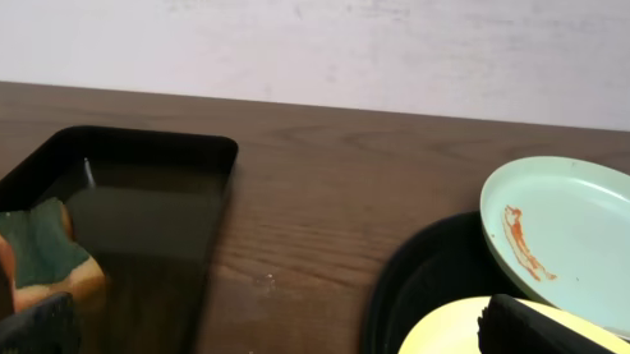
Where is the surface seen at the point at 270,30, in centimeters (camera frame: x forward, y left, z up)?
(55.1, 6.1, 19.8)

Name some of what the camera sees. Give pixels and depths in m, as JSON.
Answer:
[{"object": "yellow plate", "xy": [445, 348], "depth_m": 0.277}]

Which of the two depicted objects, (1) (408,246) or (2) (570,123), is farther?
(2) (570,123)

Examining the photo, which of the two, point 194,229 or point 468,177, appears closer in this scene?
point 194,229

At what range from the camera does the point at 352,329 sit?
0.294 m

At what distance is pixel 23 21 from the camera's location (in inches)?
21.49

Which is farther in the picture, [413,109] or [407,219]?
[413,109]

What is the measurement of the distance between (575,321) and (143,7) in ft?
1.889

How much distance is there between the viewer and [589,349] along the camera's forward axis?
0.073 m

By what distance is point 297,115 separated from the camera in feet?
1.919

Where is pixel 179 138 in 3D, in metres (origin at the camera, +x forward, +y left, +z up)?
(0.415, 0.139, 0.039)

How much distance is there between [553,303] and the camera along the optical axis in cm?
30.5

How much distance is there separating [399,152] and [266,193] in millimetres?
189

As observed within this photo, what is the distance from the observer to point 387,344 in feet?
0.926

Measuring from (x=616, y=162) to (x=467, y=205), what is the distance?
0.258 meters

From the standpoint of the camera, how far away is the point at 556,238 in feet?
1.205

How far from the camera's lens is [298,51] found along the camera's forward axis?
1.859 feet

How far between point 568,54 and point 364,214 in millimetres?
396
